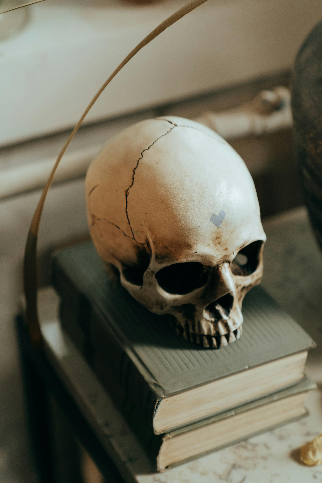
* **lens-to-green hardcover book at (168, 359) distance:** 62.3 cm
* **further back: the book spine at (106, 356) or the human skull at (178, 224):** The book spine
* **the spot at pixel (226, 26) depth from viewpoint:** 83.8 cm
